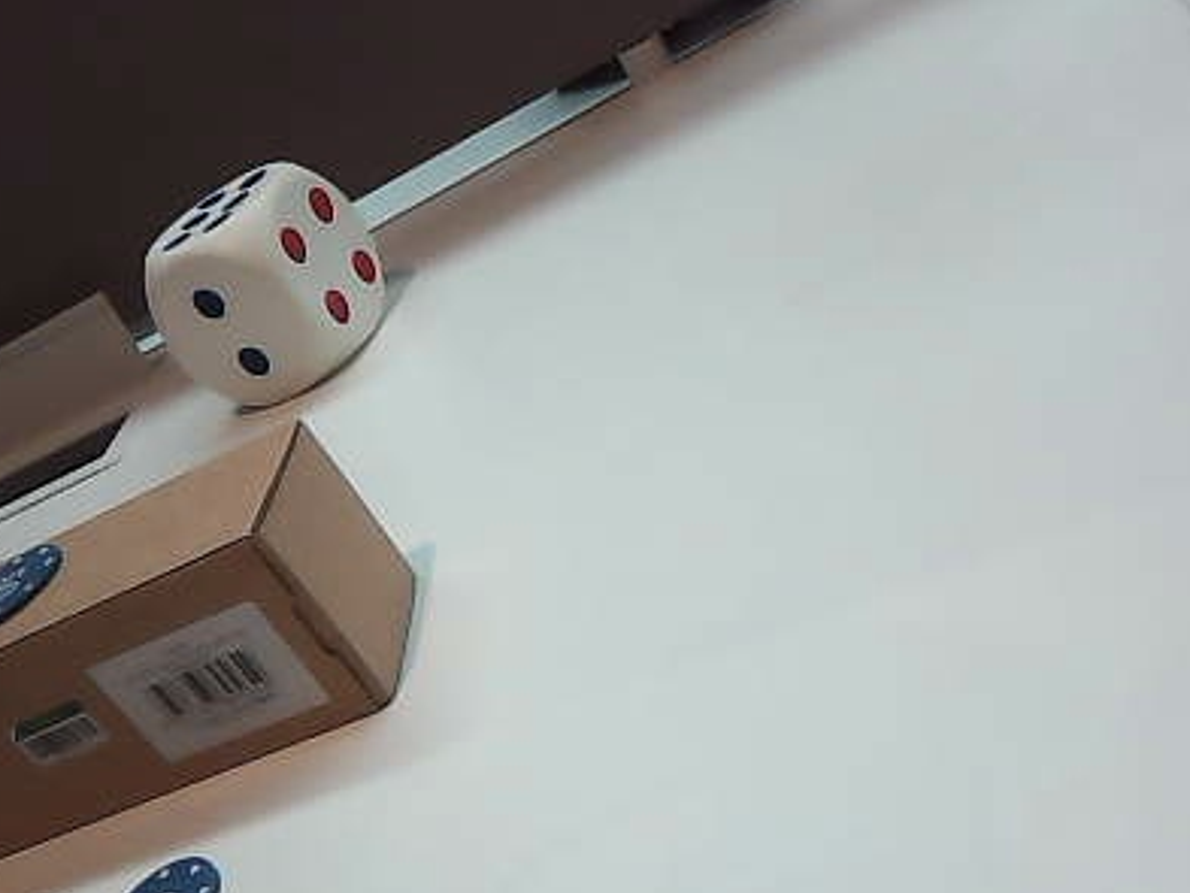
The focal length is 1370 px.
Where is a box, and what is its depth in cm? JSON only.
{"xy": [219, 619], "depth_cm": 38.2}
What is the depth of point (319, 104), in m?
0.734
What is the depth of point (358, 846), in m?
0.354
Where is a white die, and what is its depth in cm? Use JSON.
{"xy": [264, 273], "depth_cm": 60.2}
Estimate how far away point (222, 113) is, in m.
0.740
